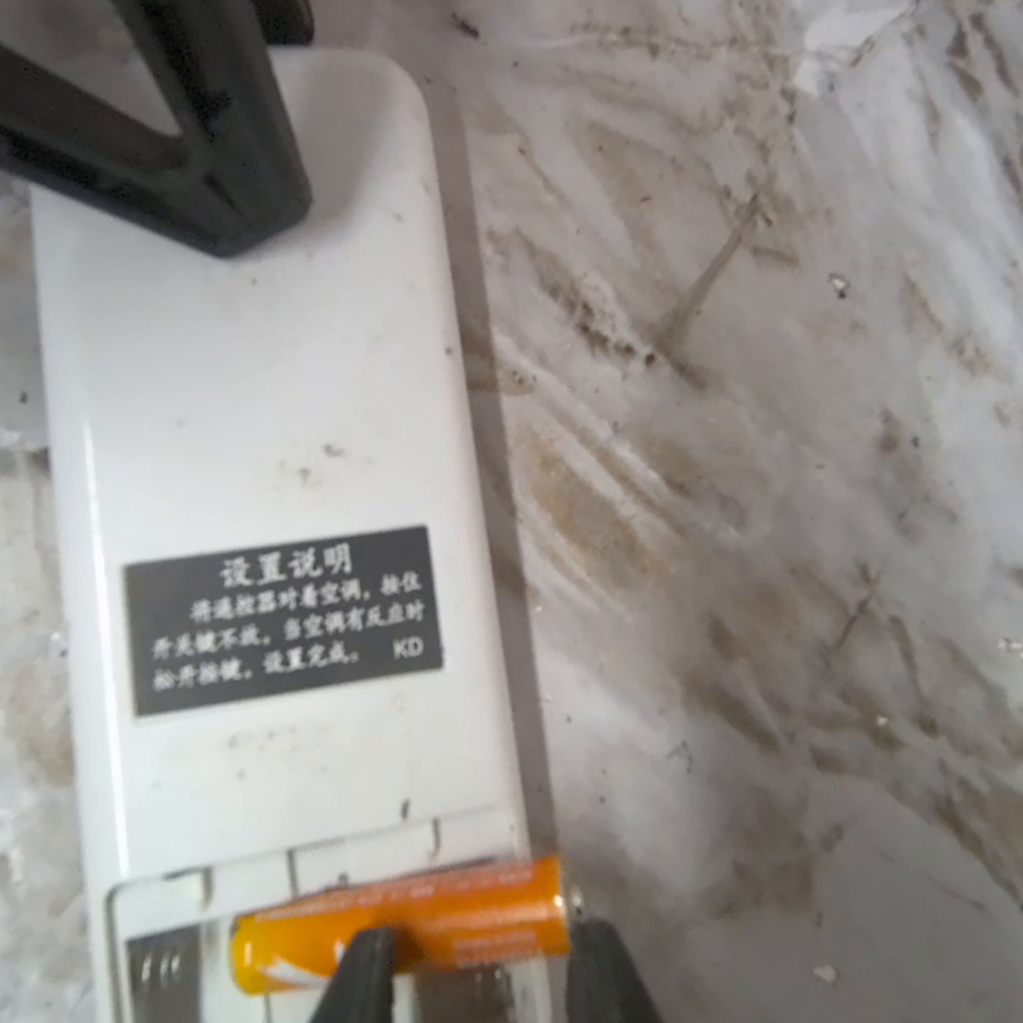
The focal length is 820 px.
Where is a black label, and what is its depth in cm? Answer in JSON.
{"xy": [285, 616], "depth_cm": 9.9}
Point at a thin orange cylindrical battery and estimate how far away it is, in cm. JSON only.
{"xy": [479, 914], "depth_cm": 9.3}
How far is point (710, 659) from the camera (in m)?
0.13
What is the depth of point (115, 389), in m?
0.10
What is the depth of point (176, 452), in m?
0.10
